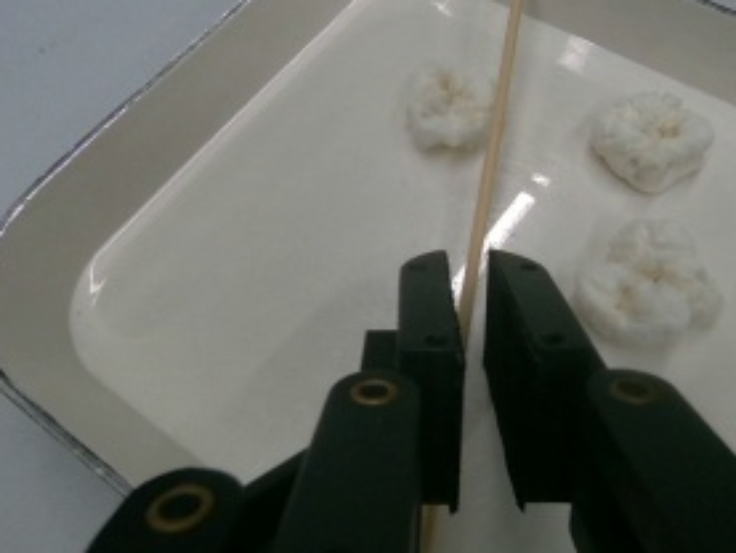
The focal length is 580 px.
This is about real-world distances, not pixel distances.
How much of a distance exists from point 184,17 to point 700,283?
0.478ft

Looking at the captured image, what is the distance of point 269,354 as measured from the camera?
0.375 ft

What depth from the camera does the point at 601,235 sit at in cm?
12.0

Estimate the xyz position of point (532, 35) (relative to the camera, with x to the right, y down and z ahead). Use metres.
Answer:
(0.043, -0.063, 0.146)

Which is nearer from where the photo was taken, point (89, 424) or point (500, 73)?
point (89, 424)

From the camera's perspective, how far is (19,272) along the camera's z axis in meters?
0.112

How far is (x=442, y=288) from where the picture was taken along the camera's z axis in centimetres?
8.8

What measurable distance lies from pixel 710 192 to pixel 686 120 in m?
0.017

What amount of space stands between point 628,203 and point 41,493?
0.130 metres

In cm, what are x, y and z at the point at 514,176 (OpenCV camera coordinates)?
(3.3, -2.2, 12.8)

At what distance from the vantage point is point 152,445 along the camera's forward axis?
4.15 inches

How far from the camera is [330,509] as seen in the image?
0.052 meters

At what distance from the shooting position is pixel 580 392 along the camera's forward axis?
6.8 centimetres

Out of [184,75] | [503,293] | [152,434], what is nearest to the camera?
[503,293]

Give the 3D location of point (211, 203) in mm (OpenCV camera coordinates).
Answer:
(-35, -16, 131)

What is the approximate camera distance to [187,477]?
0.060m

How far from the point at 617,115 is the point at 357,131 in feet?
0.193

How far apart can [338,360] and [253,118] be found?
0.213ft

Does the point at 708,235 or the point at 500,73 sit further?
the point at 500,73

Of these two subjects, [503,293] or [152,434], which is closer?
[503,293]

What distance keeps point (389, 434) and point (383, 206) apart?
7.3cm

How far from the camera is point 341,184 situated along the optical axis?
5.12 inches

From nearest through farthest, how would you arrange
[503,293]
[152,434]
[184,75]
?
[503,293] < [152,434] < [184,75]
